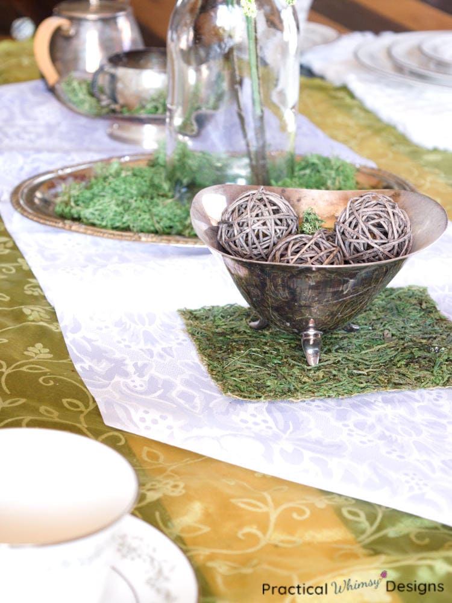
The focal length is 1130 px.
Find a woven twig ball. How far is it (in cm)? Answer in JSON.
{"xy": [256, 224], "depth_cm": 73.3}
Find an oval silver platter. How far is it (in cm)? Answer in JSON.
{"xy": [53, 180], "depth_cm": 98.8}
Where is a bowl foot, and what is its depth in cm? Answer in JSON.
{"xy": [311, 344], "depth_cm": 73.8}
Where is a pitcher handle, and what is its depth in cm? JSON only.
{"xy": [45, 46], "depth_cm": 123.8}
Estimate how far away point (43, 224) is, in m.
0.902
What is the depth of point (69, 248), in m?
0.897
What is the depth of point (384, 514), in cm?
64.3
